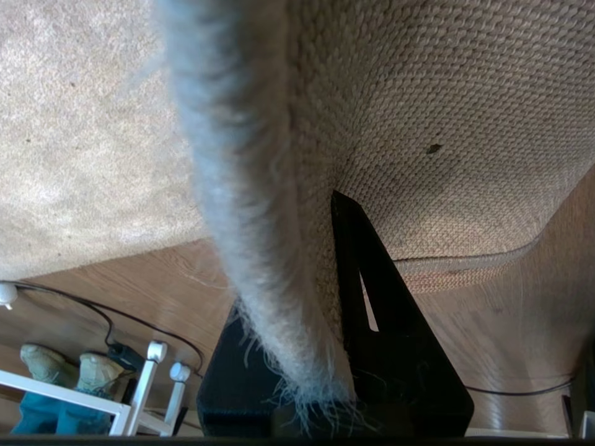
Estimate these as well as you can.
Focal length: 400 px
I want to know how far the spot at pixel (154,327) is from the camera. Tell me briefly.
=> Depth: 789 mm.
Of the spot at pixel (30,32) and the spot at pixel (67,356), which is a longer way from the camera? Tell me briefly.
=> Probably the spot at pixel (67,356).
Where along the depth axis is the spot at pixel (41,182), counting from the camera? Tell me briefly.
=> Approximately 432 mm.
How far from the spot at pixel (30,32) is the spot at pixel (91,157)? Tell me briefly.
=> Approximately 127 mm.
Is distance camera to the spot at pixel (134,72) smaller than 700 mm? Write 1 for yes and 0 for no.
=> 1
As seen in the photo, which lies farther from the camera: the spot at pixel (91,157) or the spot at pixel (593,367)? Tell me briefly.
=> The spot at pixel (593,367) is farther.
